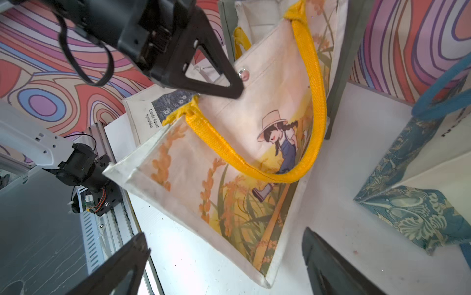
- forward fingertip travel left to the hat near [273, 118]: 15.0 cm.
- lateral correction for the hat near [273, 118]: Right.
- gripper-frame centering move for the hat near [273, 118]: Right: 5.9 cm and up: 2.2 cm.
